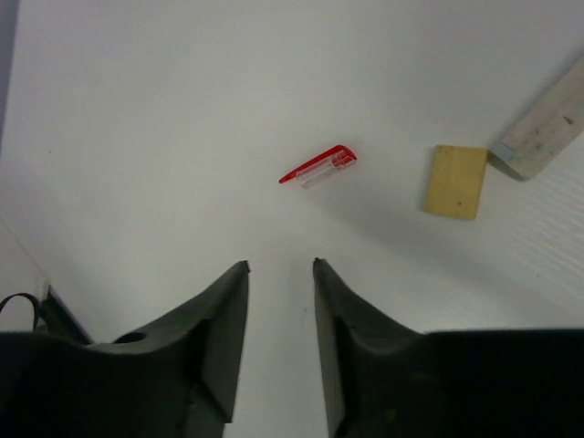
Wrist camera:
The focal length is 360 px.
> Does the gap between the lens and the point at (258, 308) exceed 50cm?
No
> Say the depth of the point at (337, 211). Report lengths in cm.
20cm
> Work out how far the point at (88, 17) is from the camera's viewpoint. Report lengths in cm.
31cm
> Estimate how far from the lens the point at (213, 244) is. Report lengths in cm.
26cm
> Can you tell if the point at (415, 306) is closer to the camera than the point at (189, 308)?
No
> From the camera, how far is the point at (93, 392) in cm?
4cm
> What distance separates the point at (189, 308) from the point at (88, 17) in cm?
33cm
